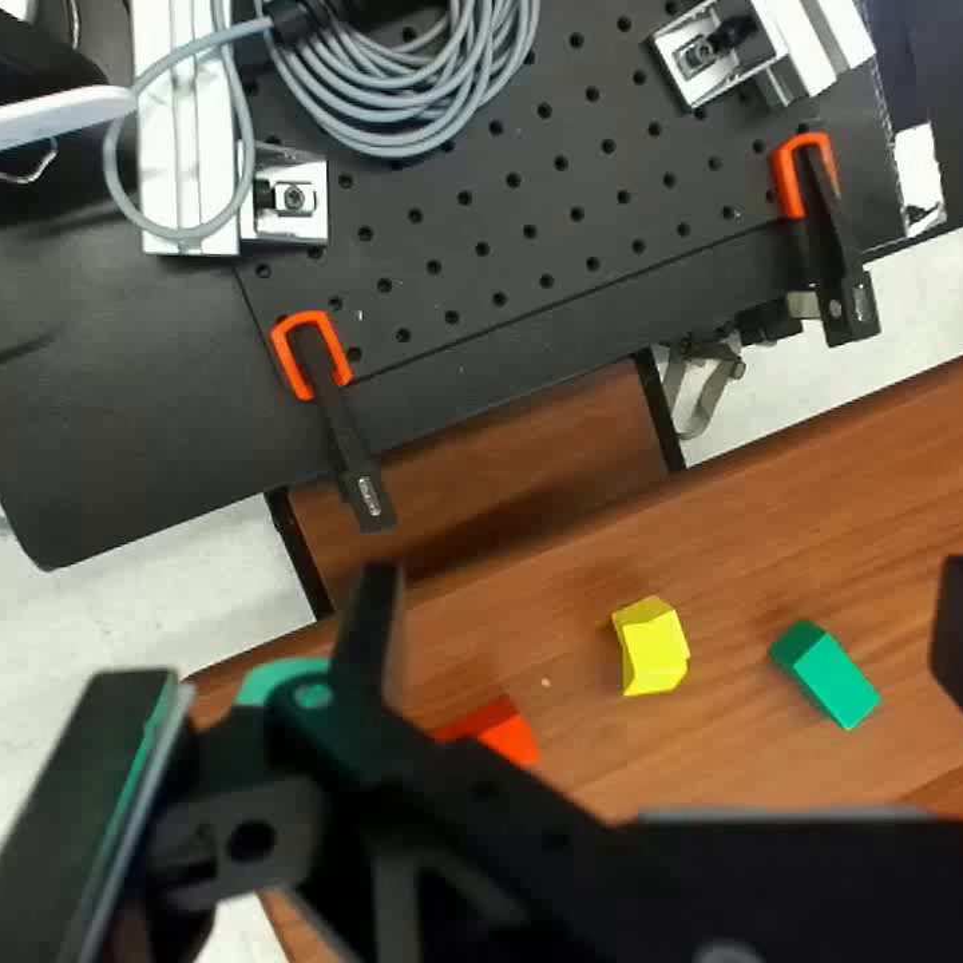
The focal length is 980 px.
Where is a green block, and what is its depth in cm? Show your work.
Location: (809, 657)
Edge pixels: (786, 632), (867, 713)
Size in the image = sqrt((867 - 786)^2 + (713 - 632)^2) = 115 px
True size ≈ 6.5 cm
Depth = focal length * true size / size in the image = 980 * 6.5 / 115 = 55.4 cm
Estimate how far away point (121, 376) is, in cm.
46.7
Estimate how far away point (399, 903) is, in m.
0.097
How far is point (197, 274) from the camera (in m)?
0.468
